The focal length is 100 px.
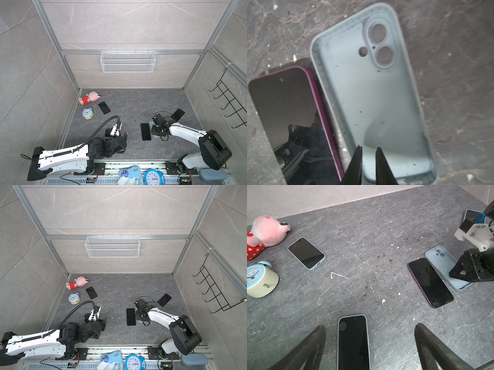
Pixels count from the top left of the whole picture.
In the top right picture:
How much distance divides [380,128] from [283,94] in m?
0.10

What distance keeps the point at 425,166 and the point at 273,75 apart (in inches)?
6.60

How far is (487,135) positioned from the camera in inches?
3.55

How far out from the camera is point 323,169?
11.2 centimetres

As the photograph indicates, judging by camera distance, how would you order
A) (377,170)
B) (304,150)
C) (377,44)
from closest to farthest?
(377,170) → (377,44) → (304,150)

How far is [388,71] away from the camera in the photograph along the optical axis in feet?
0.30

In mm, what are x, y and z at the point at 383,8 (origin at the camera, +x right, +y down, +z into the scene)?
(10, -61, 81)

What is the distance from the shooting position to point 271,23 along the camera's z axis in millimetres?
97

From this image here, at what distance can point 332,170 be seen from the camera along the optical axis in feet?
0.36

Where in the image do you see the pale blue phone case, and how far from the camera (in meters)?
[371, 104], 0.097 meters

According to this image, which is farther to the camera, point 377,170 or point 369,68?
point 369,68

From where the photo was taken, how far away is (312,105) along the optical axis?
0.319 feet

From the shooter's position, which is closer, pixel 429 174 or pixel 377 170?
pixel 377 170

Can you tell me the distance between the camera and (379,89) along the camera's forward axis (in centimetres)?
9.4

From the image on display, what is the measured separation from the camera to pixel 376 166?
7.0cm

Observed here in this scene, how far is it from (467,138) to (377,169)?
85 mm

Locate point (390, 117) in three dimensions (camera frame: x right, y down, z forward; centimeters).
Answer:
(1.8, 2.2, 9.7)

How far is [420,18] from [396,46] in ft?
0.09
